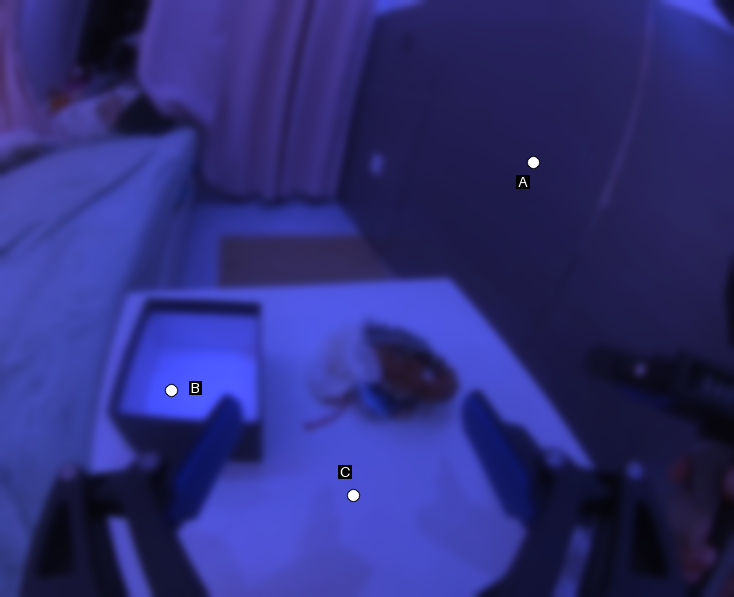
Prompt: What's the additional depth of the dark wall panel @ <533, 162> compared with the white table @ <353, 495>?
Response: Around 45.0 centimetres

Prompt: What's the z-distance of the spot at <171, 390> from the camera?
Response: Around 21.9 centimetres

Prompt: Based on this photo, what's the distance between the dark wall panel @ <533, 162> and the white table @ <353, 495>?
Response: Around 77.8 centimetres

